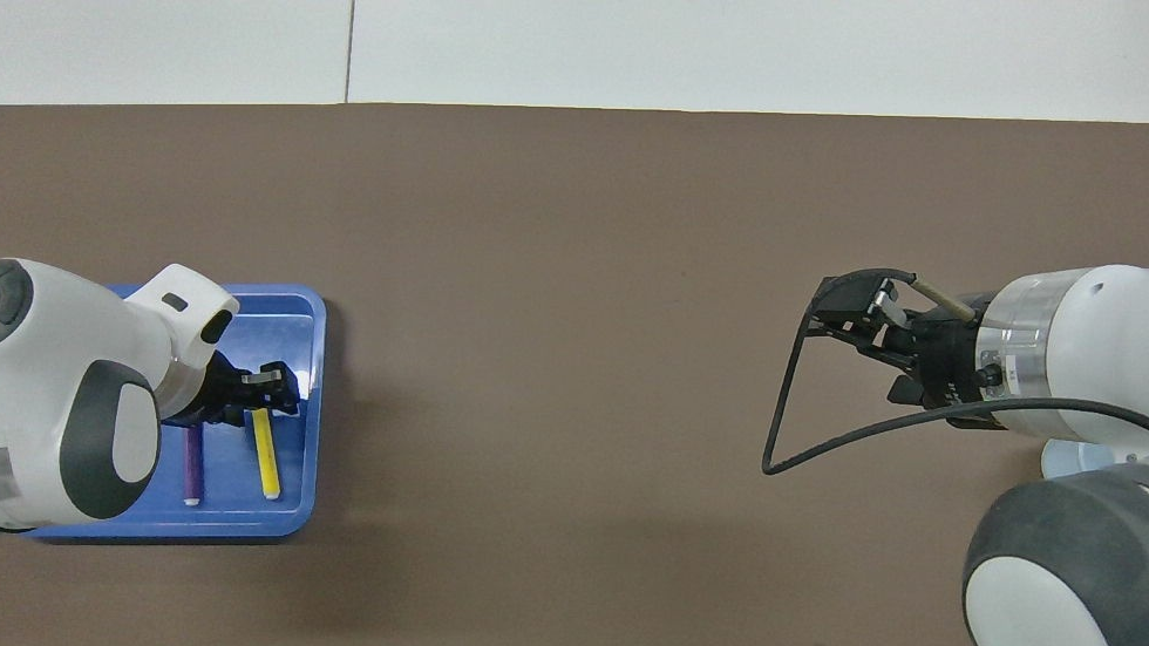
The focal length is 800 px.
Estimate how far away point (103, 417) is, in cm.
55.1
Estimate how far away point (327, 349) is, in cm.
87.1
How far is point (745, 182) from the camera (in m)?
0.928
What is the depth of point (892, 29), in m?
0.957
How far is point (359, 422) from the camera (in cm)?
87.8
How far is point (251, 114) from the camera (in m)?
0.930
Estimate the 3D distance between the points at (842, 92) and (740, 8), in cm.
16.1
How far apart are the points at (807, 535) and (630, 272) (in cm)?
35.1
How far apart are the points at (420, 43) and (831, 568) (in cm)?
76.3
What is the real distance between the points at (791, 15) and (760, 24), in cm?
3.9
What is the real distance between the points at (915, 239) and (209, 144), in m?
0.819
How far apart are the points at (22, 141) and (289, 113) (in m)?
0.311
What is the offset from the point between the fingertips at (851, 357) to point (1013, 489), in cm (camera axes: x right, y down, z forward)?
1.3, 7.7, -25.9
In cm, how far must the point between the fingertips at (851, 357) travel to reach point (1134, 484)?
29.2
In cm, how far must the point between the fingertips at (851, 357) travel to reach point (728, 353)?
30.7
